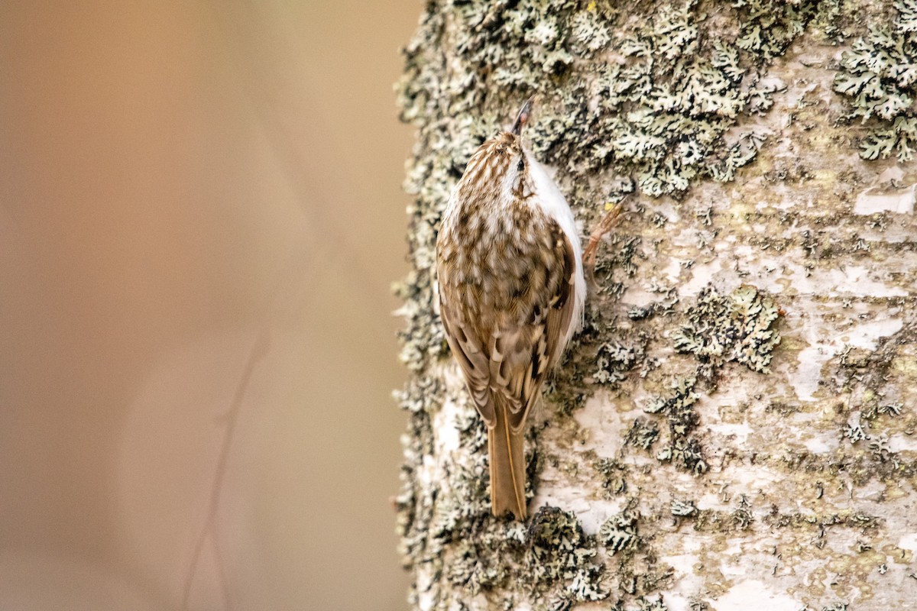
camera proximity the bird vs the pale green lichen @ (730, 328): the pale green lichen
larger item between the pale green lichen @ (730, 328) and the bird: the bird
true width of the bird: 45 mm
